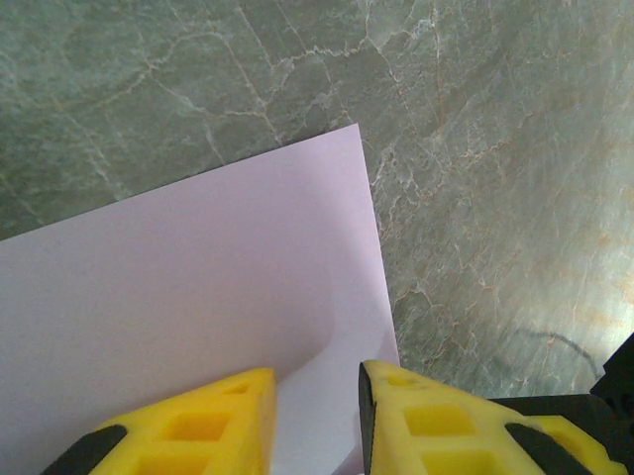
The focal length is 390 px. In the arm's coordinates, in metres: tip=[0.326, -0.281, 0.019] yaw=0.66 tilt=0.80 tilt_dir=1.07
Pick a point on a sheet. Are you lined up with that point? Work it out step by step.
Sheet: pixel (198, 287)
Going straight down, the gripper lands at: (293, 369)
Error right in the image ≈ -0.024 m
Error up in the image ≈ 0.026 m
Image right, in the arm's axes = (cos(yaw), sin(yaw)) = (cos(0.66), sin(0.66)) = (0.790, 0.613)
Image up, in the arm's axes = (-sin(yaw), cos(yaw)) = (-0.613, 0.790)
Move = error right × image right + error up × image up = -0.024 × (0.790, 0.613) + 0.026 × (-0.613, 0.790) = (-0.035, 0.006) m
New position = tip + move = (0.326, -0.281) + (-0.035, 0.006) = (0.291, -0.275) m
Length of the move = √((-0.035)² + 0.006²) = 0.036 m
Lined up (within 0.02 m)? 0.036 ≥ 0.02, so no
